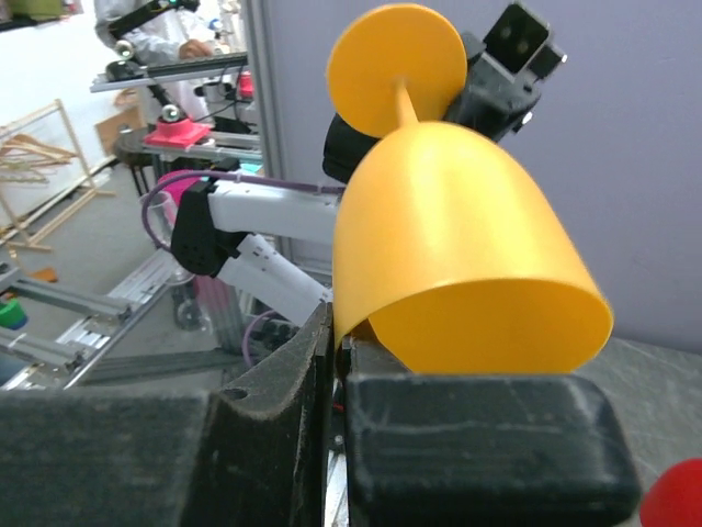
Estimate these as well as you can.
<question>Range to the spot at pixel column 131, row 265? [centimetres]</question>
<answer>225.0 cm.</answer>
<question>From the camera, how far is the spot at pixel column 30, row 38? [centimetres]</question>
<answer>235.3 cm.</answer>
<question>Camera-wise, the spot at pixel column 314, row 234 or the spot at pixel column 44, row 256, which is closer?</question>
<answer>The spot at pixel column 314, row 234.</answer>
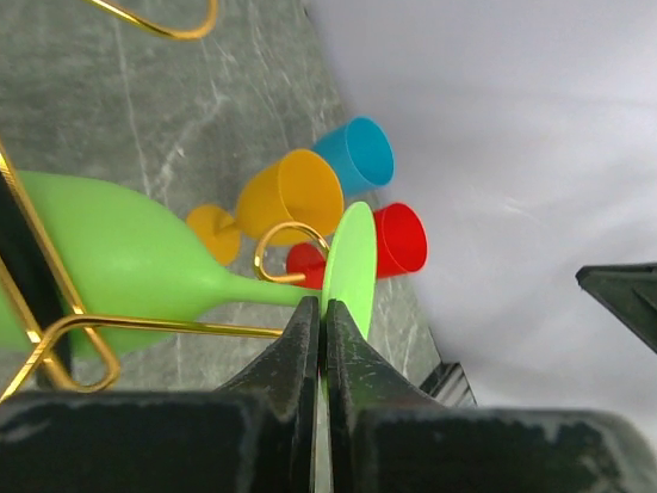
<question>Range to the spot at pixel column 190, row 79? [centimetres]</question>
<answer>56.5 cm.</answer>
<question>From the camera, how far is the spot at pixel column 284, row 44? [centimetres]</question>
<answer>71.3 cm.</answer>
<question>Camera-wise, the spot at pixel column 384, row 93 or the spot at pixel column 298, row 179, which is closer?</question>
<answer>The spot at pixel column 298, row 179.</answer>
